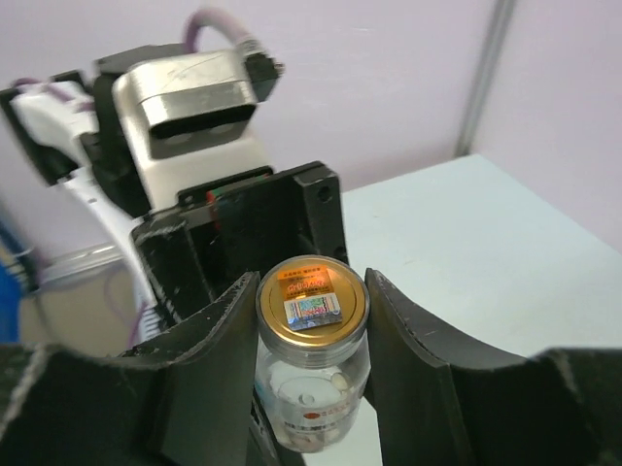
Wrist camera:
Work out which of the gold cap at [312, 296] and the spot at pixel [353, 141] is closer to the camera. Answer: the gold cap at [312, 296]
Can you tell how far the spot at pixel [487, 353] is from the camera? Answer: 2.7 inches
Of the spot at pixel [504, 448] and the spot at pixel [288, 222], which has the smaller depth? Answer: the spot at pixel [504, 448]
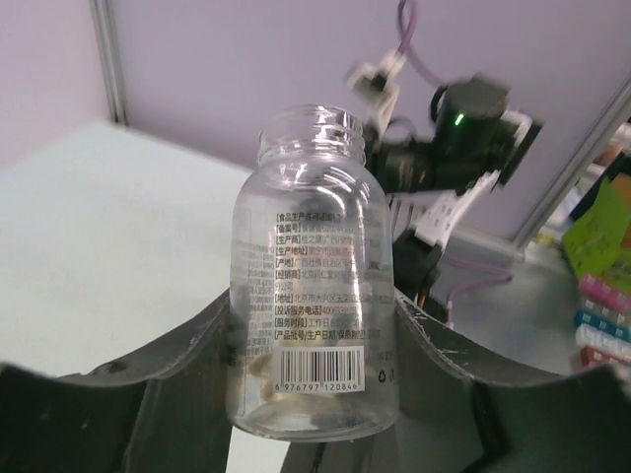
Work out which of the spot at pixel [159, 221] and the spot at pixel [281, 298] is closer to the camera. Answer: the spot at pixel [281, 298]
Can you tell how far the bottle at [313, 246] is from the camera? Answer: 4.2 inches
Of the spot at pixel [412, 218] and the spot at pixel [51, 381], which has the smaller depth? Answer: the spot at pixel [51, 381]
